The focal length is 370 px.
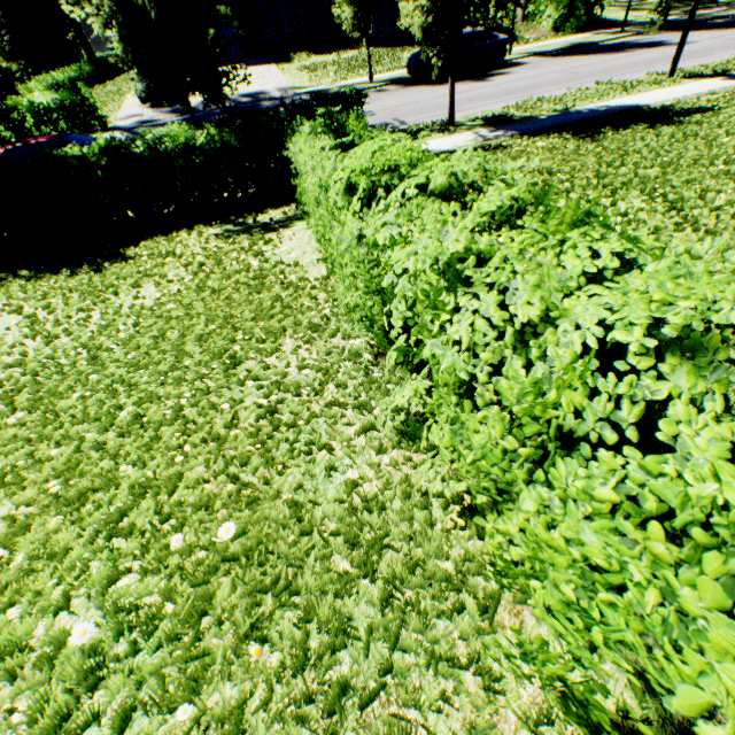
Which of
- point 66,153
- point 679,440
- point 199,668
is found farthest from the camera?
point 66,153

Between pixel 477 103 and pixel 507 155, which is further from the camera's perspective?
pixel 477 103

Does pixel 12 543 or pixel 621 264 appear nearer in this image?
pixel 621 264

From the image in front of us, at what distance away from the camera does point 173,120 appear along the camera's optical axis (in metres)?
19.3

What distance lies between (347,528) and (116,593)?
1.26 metres

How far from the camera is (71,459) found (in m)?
2.94

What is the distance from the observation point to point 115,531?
2277 mm

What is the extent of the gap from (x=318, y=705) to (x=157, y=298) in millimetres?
5367

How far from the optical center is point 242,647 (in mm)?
1403

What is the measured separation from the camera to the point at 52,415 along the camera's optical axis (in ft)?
11.3

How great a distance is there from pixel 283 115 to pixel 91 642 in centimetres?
915

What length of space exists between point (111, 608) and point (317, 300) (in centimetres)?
348

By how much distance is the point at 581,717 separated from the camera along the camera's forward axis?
1274mm

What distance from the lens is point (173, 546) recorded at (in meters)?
2.18

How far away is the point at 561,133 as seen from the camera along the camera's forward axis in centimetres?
979

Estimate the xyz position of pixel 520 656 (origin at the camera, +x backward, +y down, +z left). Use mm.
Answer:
(-1247, 980, -520)

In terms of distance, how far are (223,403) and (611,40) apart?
95.2 feet

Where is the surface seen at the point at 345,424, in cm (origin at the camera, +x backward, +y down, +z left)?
(-284, 44, 17)

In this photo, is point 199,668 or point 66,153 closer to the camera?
point 199,668

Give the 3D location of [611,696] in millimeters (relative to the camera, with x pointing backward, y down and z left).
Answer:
(-1443, 1292, -958)

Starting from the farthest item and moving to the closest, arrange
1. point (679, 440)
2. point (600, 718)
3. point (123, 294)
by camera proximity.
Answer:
1. point (123, 294)
2. point (600, 718)
3. point (679, 440)

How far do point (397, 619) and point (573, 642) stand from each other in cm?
73

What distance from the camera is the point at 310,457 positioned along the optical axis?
2.56 metres
